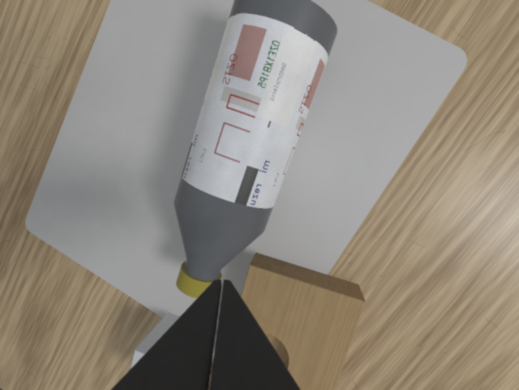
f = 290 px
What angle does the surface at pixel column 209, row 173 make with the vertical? 78 deg.
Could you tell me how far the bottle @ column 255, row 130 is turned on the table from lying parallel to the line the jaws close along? 72 deg.
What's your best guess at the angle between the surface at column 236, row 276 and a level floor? 0 deg.
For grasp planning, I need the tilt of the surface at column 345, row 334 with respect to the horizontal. 0 deg.
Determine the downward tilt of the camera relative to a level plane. 78 deg.
